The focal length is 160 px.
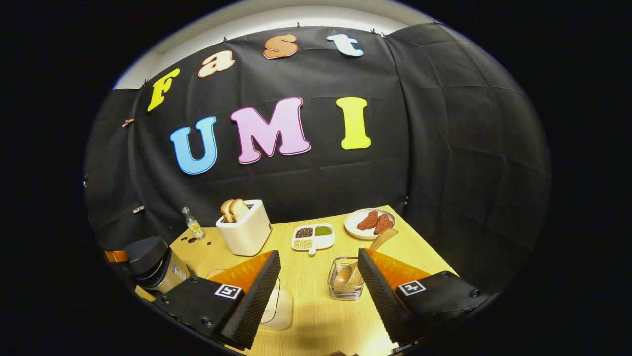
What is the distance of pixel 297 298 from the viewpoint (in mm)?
293

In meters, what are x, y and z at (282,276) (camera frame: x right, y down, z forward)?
(-0.104, 0.317, 0.382)

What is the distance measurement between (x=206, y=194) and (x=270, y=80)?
742 millimetres

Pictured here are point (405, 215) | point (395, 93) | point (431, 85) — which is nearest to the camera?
point (431, 85)

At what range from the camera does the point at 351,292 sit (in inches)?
10.12

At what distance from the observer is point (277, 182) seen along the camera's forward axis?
75.5 cm

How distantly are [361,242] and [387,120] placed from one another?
2.489 feet

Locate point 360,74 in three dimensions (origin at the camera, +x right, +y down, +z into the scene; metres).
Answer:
(0.247, -0.709, 0.702)

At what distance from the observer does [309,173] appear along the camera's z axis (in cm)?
77.6

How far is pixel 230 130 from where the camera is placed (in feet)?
2.097

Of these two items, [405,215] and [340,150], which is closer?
[340,150]

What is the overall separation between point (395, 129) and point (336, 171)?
0.472 metres

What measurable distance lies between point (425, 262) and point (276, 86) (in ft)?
3.231

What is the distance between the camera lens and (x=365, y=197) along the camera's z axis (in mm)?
889

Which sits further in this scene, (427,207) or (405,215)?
(405,215)

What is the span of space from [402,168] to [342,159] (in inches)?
16.69

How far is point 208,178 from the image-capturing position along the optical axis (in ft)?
2.205

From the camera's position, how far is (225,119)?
0.614 m

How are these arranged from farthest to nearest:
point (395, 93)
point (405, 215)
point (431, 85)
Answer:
point (405, 215) → point (395, 93) → point (431, 85)

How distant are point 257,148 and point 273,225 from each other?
415 mm

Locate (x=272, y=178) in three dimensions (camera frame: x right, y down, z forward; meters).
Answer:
(-0.218, -0.016, 0.745)

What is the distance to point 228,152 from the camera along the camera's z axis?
2.183 feet

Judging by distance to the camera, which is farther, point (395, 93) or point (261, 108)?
point (395, 93)
